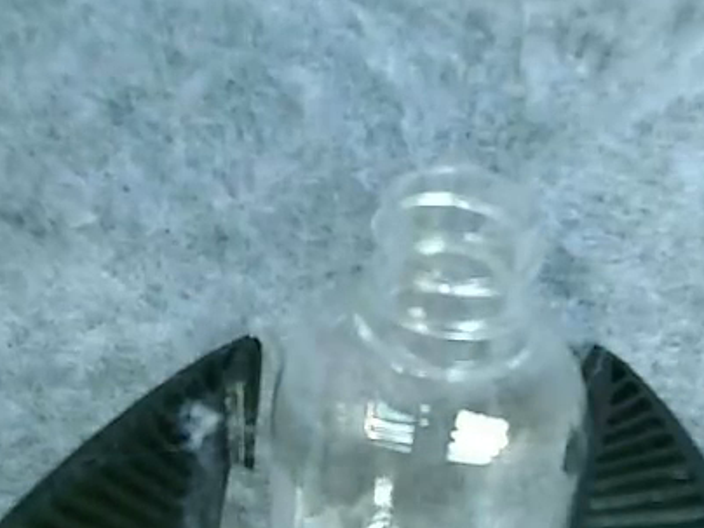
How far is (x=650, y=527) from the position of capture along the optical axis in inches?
3.49

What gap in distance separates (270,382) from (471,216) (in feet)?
0.136

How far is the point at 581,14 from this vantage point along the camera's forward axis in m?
0.095

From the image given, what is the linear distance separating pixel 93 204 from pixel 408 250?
4.7cm

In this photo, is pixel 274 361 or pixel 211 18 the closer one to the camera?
pixel 211 18

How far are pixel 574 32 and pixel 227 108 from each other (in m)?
0.046

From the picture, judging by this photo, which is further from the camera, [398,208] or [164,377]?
[164,377]

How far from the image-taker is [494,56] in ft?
0.322

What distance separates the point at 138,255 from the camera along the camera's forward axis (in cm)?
11.8

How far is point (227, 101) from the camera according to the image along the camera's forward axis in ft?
0.341

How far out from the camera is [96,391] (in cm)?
13.4

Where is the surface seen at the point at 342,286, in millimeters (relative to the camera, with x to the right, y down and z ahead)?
(-1, 3, 115)

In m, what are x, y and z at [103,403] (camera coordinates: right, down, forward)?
(-0.043, 0.024, 0.136)

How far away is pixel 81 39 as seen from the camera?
3.97 inches

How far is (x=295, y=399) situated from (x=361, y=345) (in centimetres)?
1.4

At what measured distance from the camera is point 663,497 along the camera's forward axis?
9.2cm

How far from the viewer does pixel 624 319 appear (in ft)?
0.384

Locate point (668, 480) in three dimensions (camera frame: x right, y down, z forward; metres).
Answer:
(0.037, 0.025, 0.094)

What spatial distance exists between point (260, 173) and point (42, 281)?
41mm
